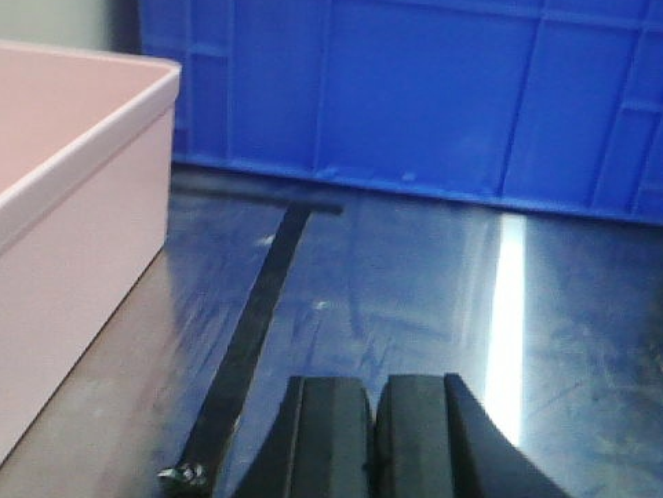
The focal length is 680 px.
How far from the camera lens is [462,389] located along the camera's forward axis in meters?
0.10

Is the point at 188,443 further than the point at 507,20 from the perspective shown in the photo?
No

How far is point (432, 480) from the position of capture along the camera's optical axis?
86 millimetres

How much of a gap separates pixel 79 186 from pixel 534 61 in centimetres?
30.3

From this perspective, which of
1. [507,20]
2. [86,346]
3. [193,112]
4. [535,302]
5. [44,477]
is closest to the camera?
[44,477]

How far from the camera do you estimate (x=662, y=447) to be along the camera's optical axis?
283 millimetres

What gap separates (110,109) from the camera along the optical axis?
0.39 meters

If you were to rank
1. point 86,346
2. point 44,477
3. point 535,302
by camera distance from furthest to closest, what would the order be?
point 535,302
point 86,346
point 44,477

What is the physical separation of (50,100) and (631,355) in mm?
341

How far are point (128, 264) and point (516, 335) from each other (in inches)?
7.90

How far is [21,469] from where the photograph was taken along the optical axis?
250 millimetres

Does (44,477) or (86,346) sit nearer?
(44,477)

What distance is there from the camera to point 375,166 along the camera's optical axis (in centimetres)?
49.6

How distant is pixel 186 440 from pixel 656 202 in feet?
1.22

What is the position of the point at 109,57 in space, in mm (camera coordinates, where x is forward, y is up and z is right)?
(379, 104, -120)

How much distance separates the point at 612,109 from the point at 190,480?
361 mm

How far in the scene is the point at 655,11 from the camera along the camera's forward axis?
420 millimetres

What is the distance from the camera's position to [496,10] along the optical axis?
0.43 metres

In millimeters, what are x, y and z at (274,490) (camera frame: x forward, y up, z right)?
(82, -29, -7)

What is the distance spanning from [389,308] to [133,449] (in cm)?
14.9

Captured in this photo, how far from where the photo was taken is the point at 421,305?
14.36 inches

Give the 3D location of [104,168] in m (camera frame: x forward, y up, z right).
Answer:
(0.300, 0.034, -0.097)

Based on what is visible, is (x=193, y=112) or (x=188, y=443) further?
(x=193, y=112)
